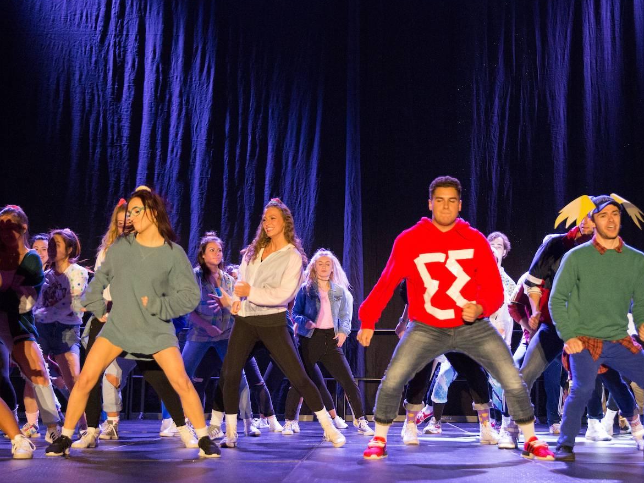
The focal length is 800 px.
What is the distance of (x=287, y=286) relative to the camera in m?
5.75

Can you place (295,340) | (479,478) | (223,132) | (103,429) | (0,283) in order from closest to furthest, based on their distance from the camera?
(479,478), (0,283), (103,429), (295,340), (223,132)

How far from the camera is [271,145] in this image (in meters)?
9.84

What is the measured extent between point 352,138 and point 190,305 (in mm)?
4953

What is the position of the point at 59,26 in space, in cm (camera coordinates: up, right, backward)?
(263, -321, -1033)

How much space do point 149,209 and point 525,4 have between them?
20.5 feet

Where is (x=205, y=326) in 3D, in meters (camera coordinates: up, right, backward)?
(-0.74, -1.01, -7.02)

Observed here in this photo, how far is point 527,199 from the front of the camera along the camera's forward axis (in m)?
9.52

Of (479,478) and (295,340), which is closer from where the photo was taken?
(479,478)

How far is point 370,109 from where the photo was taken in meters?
9.78

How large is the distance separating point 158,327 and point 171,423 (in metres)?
2.57

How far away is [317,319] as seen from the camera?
7.72 meters

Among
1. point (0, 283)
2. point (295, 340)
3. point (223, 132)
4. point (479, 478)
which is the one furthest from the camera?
point (223, 132)

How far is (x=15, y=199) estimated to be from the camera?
33.7 ft

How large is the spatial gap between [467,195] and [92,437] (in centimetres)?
545

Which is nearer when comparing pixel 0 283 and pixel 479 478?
pixel 479 478

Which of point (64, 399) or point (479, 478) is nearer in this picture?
point (479, 478)

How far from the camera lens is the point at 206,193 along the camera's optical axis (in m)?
9.91

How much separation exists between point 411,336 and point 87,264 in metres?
6.30

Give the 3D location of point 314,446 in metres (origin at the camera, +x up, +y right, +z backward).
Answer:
(-1.52, -0.05, -5.86)

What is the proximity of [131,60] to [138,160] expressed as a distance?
1.25m

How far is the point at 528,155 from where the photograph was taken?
31.2 ft

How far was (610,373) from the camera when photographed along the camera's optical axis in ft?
17.8
